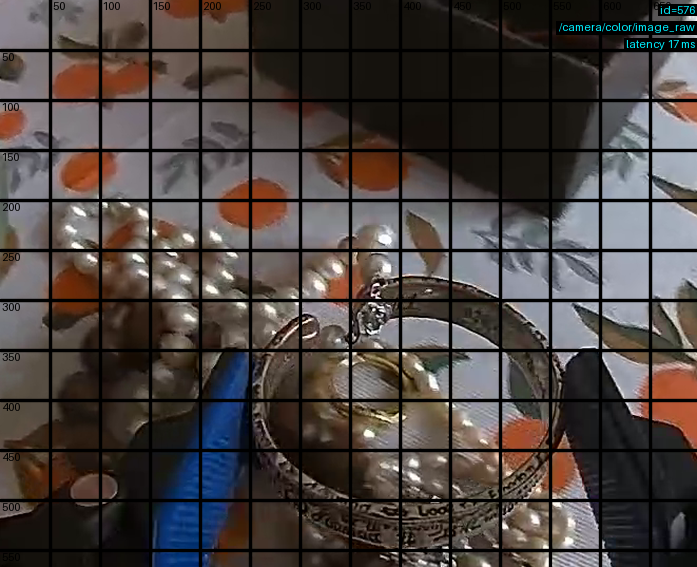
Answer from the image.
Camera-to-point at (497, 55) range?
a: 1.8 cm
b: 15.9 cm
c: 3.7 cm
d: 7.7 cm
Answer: b
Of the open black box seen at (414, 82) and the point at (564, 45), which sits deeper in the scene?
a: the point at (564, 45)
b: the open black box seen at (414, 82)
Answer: a
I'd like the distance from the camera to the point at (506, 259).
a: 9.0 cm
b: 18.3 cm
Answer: b
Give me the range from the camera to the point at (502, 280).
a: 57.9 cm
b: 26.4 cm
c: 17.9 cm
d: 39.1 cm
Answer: c
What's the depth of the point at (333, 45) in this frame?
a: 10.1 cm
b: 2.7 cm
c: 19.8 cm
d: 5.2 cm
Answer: c
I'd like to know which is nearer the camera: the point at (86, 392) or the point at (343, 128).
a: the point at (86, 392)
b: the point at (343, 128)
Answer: a
